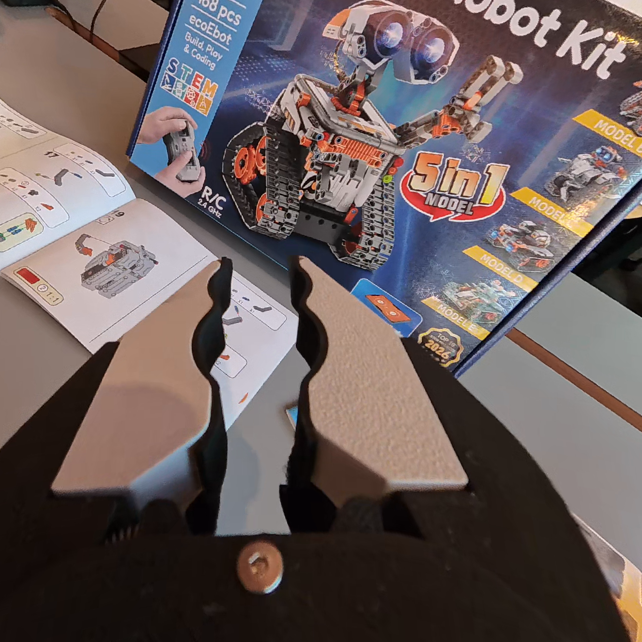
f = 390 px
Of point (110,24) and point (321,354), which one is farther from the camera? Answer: Point (110,24)
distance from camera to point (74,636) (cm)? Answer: 4.3 cm
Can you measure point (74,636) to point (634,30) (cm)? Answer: 31.2 cm
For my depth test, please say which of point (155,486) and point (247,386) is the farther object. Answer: Point (247,386)
